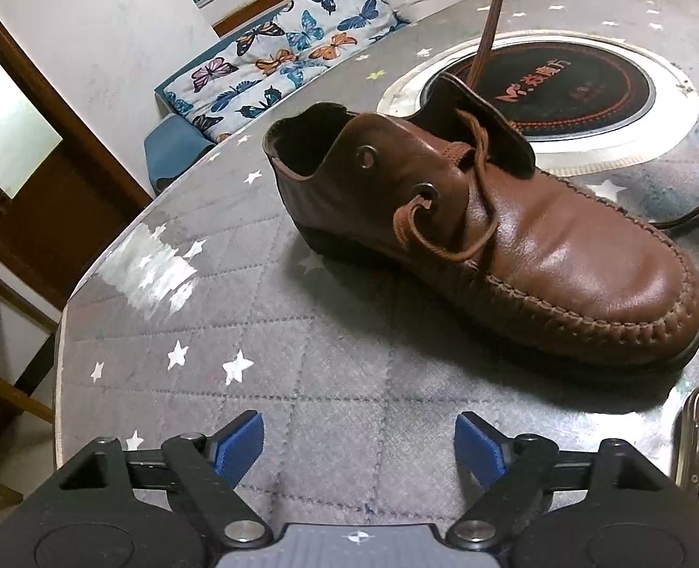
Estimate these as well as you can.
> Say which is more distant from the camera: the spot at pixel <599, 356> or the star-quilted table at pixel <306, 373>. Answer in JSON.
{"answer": "star-quilted table at pixel <306, 373>"}
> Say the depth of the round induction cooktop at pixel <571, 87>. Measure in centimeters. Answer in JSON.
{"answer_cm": 29}
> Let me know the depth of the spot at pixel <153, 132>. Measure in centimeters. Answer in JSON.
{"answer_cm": 154}
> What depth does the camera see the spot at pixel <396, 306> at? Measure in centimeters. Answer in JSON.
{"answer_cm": 21}
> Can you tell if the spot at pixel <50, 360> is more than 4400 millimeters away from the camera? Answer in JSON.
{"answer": false}
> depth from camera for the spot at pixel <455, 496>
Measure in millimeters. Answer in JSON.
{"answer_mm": 139}
